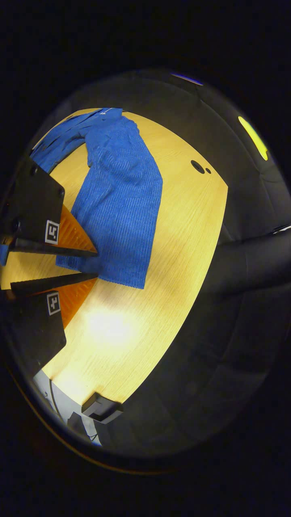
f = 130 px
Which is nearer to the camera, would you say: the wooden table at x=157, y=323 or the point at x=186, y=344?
wooden table at x=157, y=323
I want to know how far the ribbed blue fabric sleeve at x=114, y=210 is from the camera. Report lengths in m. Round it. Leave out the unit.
0.16
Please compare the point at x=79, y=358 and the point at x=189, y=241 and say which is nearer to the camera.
point at x=79, y=358
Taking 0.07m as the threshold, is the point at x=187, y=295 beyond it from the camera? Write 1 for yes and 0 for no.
1
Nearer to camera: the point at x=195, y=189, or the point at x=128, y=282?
point at x=128, y=282
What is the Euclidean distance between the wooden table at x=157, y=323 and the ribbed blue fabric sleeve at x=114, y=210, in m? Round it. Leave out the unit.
0.16
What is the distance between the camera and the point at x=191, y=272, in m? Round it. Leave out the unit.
0.18
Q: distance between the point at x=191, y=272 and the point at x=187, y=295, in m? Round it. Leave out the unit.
0.04
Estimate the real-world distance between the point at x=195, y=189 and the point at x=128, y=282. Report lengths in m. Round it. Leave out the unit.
0.25
